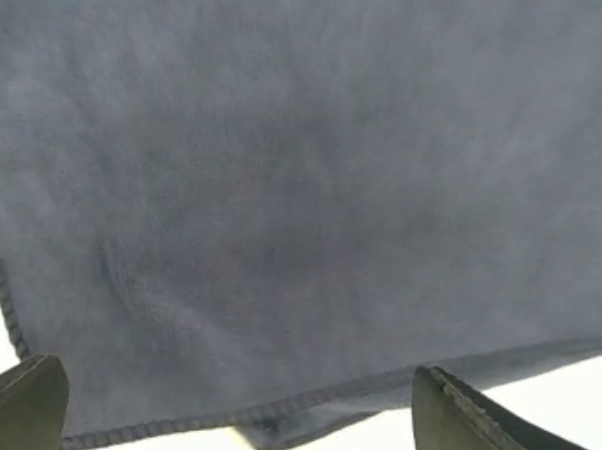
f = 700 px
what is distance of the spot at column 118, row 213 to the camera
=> 23.3 centimeters
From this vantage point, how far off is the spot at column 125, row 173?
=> 23.1 centimeters
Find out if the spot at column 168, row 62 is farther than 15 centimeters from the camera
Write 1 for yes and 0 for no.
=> 1
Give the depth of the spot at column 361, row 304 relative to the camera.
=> 25.6 centimeters
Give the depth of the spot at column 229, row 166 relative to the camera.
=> 23.7 centimeters
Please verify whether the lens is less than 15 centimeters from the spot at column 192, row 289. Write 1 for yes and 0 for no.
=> 0
